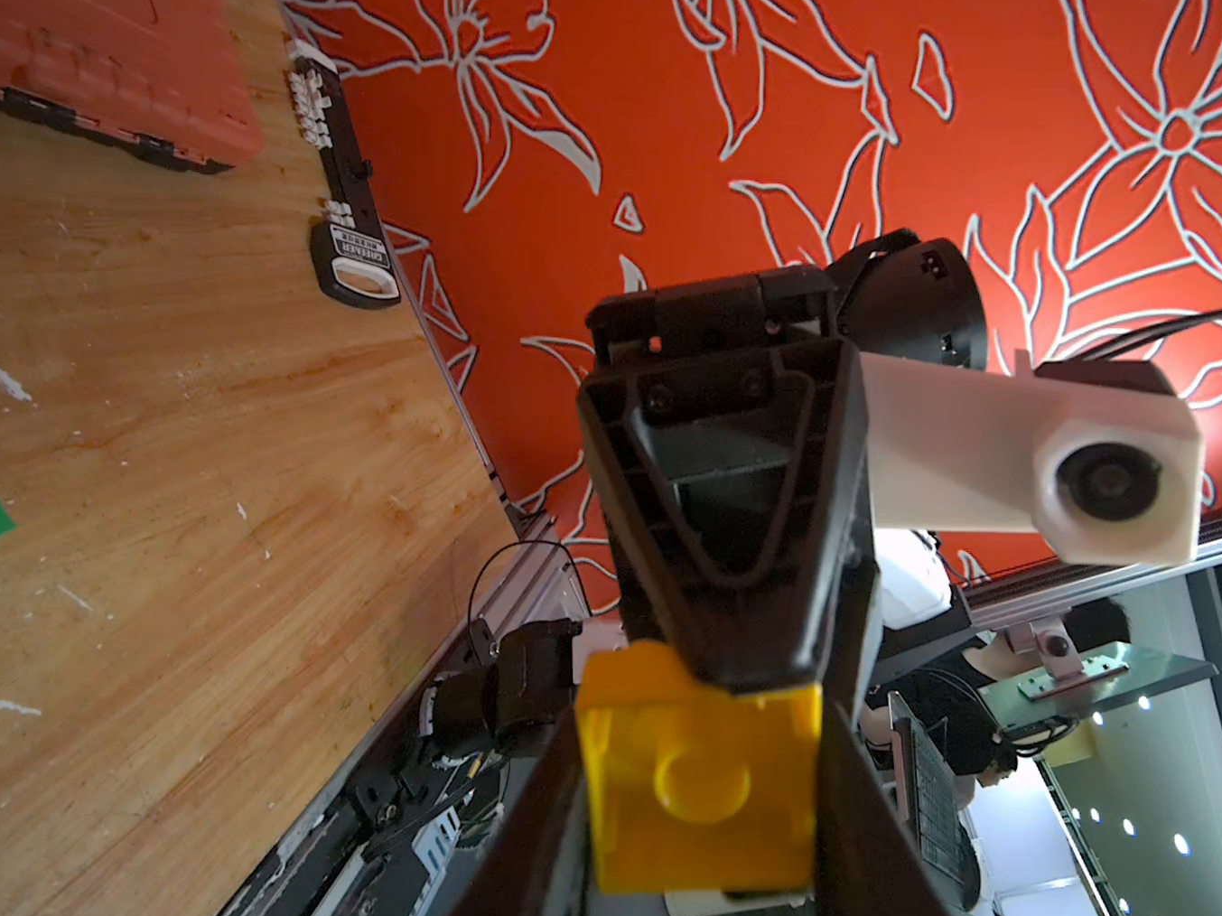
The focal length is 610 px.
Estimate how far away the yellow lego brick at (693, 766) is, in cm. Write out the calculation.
Real size ≈ 3.0 cm
Edge pixels: (585, 768), (815, 764)
Size in pixels = √((815 - 585)² + (768 - 764)²) = 230 px
Depth = focal length · real size / size in pixels = 610 · 3.0 / 230 = 8.0 cm
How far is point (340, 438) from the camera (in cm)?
52.7
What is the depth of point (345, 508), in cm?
50.8
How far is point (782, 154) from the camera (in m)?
0.70
